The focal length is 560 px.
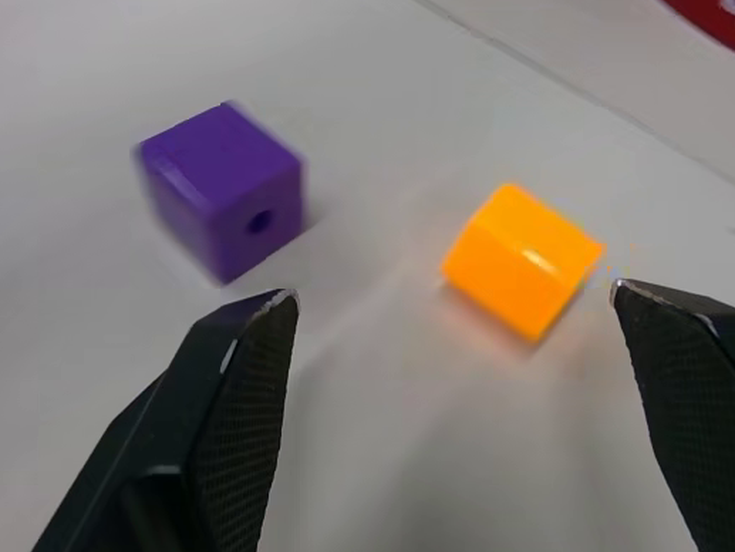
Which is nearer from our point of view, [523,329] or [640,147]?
[523,329]

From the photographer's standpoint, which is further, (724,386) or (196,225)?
(196,225)

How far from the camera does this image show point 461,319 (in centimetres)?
14.4

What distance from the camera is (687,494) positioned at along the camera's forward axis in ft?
0.248

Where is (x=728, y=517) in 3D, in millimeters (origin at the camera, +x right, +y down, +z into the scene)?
(45, 30, 66)

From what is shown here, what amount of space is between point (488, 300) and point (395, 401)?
34mm

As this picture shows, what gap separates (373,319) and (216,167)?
0.053m

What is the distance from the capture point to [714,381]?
0.069 metres

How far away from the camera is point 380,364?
0.135 metres

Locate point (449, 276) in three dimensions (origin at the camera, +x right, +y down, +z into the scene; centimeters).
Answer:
(2.1, 0.0, 14.3)

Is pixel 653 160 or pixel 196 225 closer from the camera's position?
pixel 196 225

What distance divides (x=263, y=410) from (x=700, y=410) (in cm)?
6.1

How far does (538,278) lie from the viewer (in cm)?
12.5

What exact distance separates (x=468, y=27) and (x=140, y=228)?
0.516 ft

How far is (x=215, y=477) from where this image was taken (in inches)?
2.55

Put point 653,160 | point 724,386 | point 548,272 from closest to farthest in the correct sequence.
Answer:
point 724,386 → point 548,272 → point 653,160

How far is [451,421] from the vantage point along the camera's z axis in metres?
0.125

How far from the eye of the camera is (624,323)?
0.326ft

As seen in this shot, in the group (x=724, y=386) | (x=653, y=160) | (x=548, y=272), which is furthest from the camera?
(x=653, y=160)

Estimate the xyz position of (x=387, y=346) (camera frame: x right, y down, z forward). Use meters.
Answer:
(0.005, 0.017, 0.138)

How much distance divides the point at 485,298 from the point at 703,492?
7.2 cm

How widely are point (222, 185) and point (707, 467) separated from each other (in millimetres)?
106

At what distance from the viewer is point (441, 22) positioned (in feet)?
0.750
